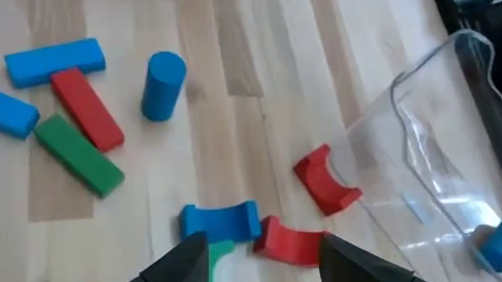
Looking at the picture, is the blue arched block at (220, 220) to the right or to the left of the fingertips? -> left
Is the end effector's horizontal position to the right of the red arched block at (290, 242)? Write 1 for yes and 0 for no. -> 0
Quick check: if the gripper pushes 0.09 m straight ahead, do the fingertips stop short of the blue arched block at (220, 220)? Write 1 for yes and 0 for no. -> 1
